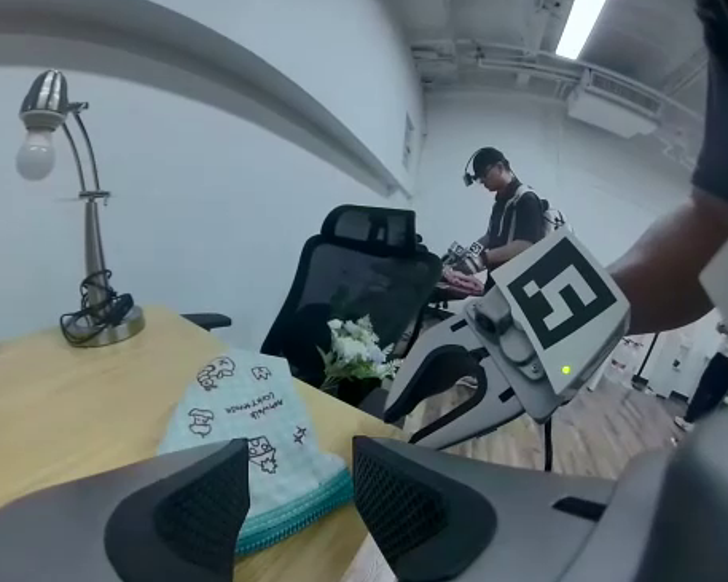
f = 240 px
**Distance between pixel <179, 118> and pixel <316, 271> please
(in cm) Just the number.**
71.2

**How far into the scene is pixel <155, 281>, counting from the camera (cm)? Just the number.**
57.3

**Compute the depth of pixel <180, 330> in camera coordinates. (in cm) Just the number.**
34.9

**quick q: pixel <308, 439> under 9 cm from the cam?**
no

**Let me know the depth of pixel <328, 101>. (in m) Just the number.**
1.022

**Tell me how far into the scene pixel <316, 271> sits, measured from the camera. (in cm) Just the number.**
91.0

